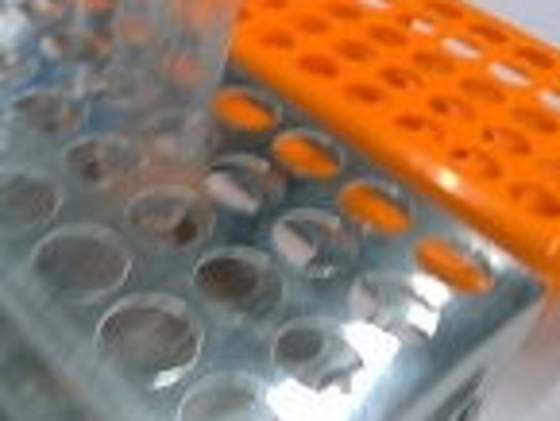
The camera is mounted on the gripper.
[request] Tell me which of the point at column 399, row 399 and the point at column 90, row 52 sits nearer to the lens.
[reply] the point at column 399, row 399
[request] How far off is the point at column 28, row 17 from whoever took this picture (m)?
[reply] roughly 0.237 m
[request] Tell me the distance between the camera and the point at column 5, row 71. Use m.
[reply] roughly 0.215 m
